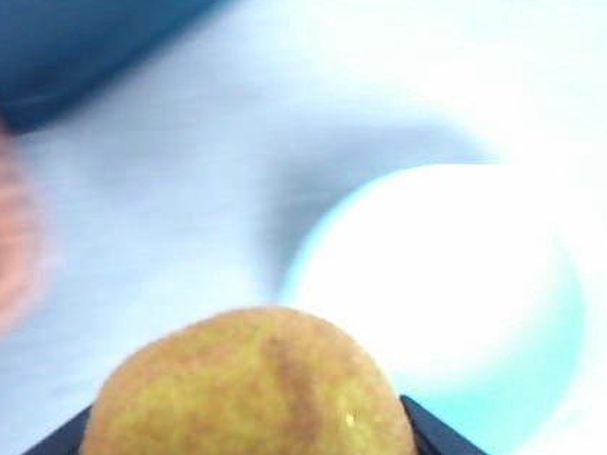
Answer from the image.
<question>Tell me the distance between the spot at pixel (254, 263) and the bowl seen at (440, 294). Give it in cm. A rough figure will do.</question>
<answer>The spot at pixel (254, 263) and the bowl seen at (440, 294) sit about 9 cm from each other.</answer>
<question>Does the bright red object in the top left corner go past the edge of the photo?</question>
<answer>The object in the top left corner does go past the edge, but it's dark blue, not bright red.</answer>
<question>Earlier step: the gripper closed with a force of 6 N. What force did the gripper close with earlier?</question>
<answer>6 N</answer>
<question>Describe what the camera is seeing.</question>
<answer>A rounded, mottled yellow-brown object, like a fruit or vegetable, is close to the camera at the bottom, with dark gripper parts beside it. Behind it is a blurry, pale surface with a bright round white and turquoise object on the right. Part of a dark blue object shows at the top left, and part of an orange-pink one at the left edge.</answer>
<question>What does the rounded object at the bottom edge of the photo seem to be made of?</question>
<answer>Something natural, like a fruit or vegetable</answer>
